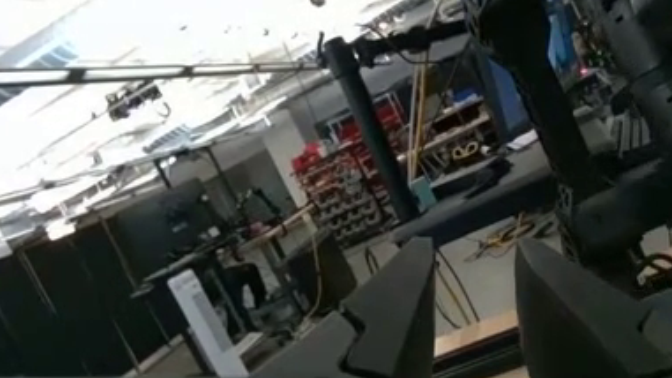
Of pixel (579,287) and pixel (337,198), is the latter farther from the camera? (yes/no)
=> Yes.
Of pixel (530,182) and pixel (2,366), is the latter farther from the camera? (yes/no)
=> Yes.
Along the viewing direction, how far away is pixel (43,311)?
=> 4.89 meters.
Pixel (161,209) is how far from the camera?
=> 5.06 meters.
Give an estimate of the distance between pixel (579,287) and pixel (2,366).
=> 5.50 meters.
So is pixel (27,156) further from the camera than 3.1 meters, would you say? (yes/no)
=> Yes.
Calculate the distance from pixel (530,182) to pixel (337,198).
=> 3.63 meters.
